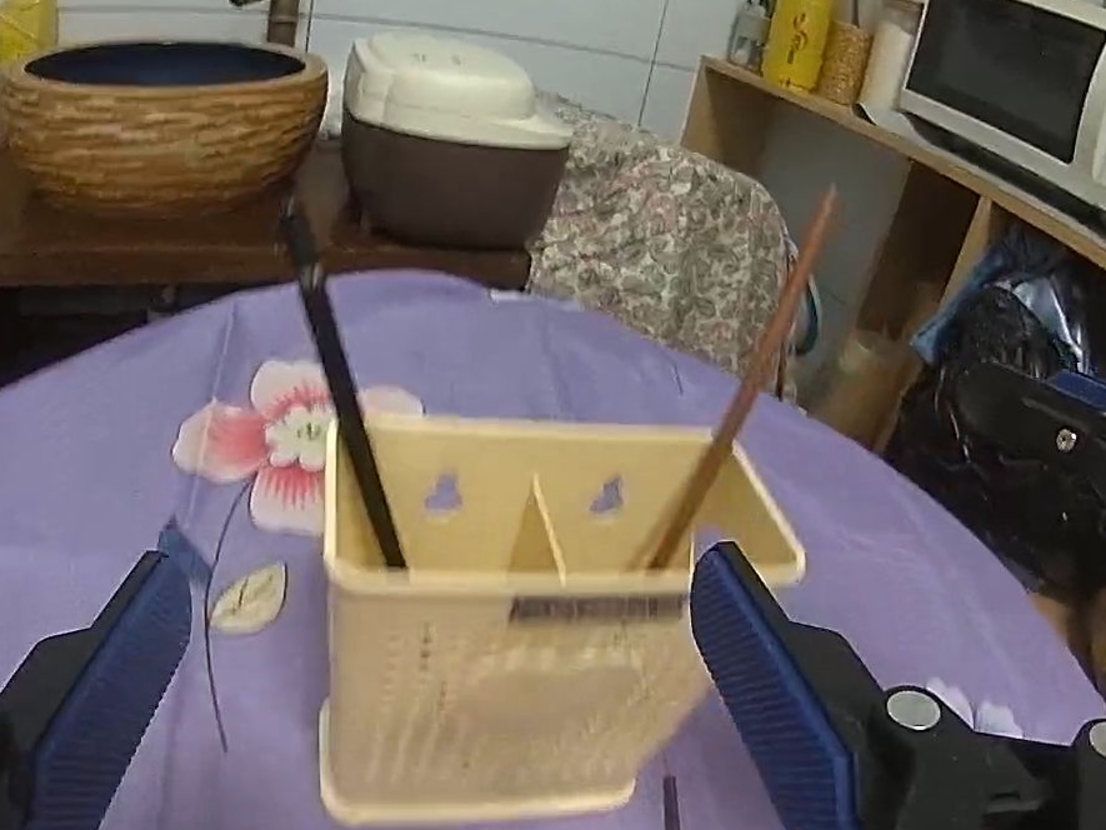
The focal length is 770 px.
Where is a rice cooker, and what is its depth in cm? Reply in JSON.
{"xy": [455, 153], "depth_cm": 70.6}
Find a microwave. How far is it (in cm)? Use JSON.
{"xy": [1074, 101], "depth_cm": 66.3}
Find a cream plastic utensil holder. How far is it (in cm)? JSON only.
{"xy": [511, 678], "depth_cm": 21.6}
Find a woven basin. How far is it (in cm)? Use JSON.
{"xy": [158, 130], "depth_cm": 67.1}
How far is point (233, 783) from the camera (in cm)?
26.8
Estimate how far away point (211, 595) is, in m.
0.348
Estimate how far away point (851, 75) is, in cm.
104.6
